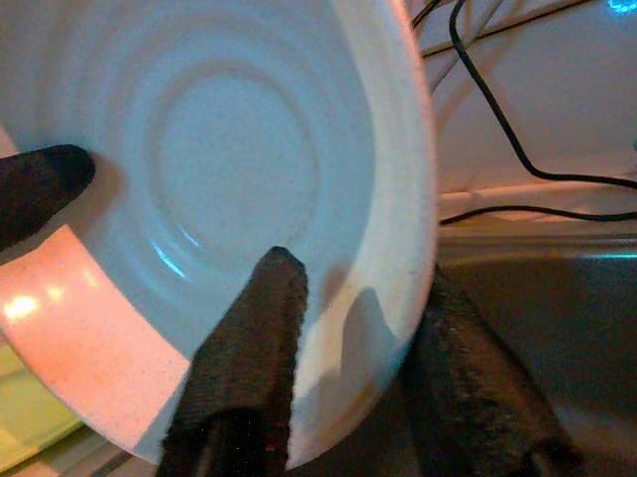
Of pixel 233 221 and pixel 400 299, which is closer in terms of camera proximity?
pixel 400 299

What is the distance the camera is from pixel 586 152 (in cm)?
36.0

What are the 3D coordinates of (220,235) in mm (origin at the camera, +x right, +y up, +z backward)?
(-38, -1, -152)

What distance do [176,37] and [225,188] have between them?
0.049 meters

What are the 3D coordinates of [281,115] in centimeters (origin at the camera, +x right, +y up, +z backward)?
(-1.1, 3.5, -11.9)

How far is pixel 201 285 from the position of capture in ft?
0.530

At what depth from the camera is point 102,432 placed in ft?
0.479

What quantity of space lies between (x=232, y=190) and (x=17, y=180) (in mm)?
74

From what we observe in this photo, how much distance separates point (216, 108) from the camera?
0.127 m

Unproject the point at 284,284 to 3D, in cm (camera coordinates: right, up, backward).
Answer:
(-0.7, -1.1, -8.1)

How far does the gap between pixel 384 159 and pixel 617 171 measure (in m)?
0.369

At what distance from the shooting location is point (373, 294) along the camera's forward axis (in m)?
0.090

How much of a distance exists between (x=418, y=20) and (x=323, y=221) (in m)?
0.369

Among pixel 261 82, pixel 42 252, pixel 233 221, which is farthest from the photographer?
pixel 42 252

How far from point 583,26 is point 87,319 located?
418 millimetres

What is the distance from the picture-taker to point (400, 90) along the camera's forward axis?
0.064 meters

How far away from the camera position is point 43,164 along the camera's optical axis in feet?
0.471

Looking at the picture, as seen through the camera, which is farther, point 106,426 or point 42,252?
point 42,252

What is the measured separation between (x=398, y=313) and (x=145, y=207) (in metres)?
0.128

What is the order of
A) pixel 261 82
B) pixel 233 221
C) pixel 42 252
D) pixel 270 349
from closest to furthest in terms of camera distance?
pixel 270 349, pixel 261 82, pixel 233 221, pixel 42 252

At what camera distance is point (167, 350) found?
6.39 inches

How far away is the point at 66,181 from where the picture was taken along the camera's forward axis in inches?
5.90

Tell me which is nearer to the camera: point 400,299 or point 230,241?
point 400,299
